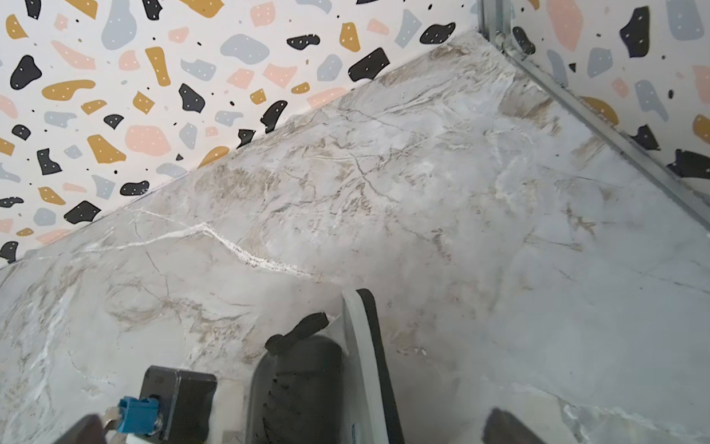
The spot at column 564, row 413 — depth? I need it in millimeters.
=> 272 millimeters.
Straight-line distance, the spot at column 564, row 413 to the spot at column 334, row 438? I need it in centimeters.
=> 14.8 centimeters.
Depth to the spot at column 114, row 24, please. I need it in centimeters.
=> 41.6 centimeters.
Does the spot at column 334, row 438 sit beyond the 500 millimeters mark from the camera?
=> No.
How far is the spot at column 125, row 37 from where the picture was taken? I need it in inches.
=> 16.9 inches.
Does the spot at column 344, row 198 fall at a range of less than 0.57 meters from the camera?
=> Yes.
